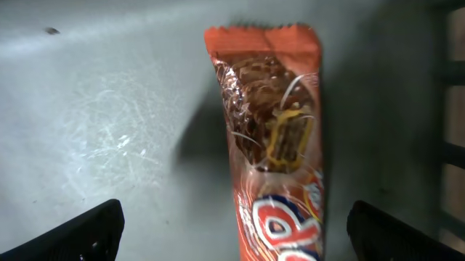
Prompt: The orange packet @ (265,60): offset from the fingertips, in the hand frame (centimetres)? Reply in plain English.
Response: About 1 cm to the right, 6 cm up and 3 cm forward.

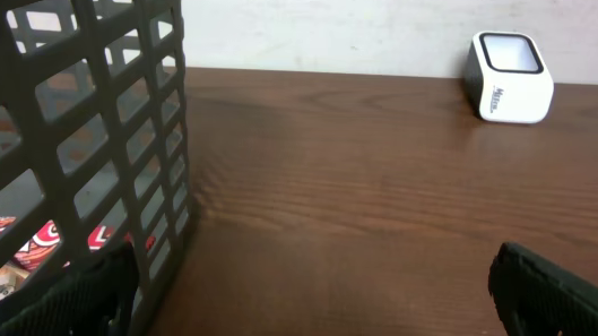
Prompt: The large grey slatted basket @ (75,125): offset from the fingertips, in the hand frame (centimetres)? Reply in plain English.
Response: About 9 cm to the left, 2 cm up and 5 cm forward.

